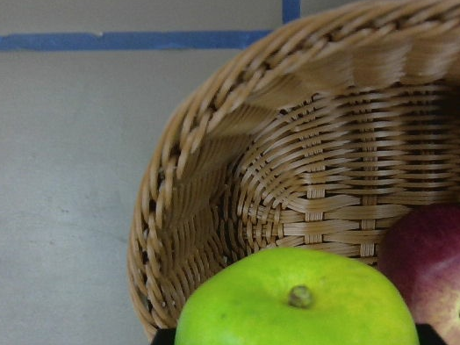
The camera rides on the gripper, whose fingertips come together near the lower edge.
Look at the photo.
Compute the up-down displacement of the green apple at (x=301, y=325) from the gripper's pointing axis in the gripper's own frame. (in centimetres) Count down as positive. -2.3
